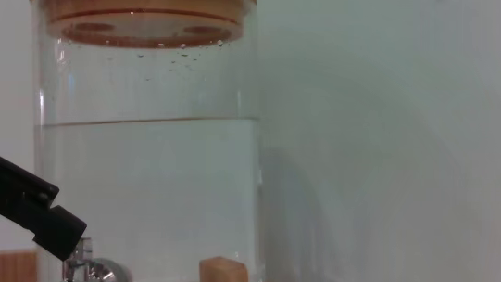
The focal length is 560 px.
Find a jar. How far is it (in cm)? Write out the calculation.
Pixel: (144, 62)
Edge pixels: (37, 139), (258, 132)
Size in pixels = sqrt((258 - 37)**2 + (139 - 132)**2) = 221 px
Actual size ~ 13.9 cm
Distance from the camera = focal length * actual size / size in pixels = 560 * 13.9 / 221 = 35.2 cm
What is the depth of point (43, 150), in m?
0.351
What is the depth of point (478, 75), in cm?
40.2
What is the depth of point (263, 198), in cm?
50.6
